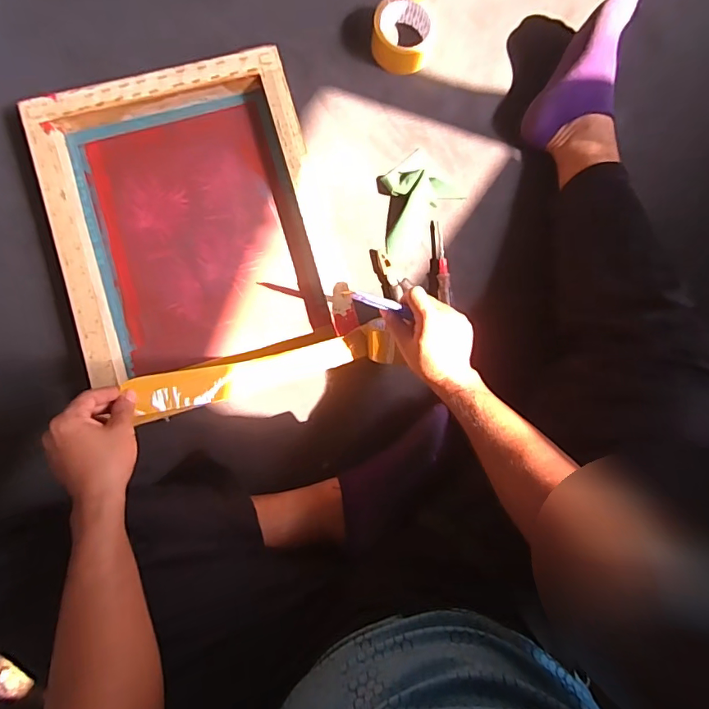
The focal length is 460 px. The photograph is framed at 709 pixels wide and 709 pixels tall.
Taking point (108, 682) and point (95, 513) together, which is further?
point (95, 513)

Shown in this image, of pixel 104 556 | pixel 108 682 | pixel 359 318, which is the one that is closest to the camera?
pixel 108 682

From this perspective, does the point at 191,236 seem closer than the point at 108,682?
No

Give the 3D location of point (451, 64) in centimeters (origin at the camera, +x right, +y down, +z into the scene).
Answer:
(15.0, -44.8, 71.2)

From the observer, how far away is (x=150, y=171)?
666 mm

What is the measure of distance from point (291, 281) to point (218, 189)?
171 millimetres

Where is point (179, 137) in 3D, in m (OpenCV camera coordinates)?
(-0.259, -0.320, 0.680)

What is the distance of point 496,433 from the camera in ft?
1.65

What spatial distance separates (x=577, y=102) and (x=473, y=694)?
2.427 ft

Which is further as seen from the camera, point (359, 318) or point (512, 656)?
point (359, 318)

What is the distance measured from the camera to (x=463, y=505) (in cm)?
57.3

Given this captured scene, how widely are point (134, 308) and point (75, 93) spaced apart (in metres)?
0.31

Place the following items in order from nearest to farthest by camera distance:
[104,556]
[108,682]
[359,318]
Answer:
[108,682], [104,556], [359,318]

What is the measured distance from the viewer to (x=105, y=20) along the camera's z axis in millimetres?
669

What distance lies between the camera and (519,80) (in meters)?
0.71

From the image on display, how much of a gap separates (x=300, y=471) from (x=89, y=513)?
0.942ft

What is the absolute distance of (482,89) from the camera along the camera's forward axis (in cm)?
70.7

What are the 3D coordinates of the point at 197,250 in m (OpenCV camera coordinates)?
(-0.227, -0.150, 0.665)

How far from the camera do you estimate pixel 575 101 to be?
66.8cm

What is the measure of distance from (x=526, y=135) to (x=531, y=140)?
0.01m

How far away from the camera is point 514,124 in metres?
0.70

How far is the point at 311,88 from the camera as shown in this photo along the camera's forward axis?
2.251 ft

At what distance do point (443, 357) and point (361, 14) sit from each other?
535mm
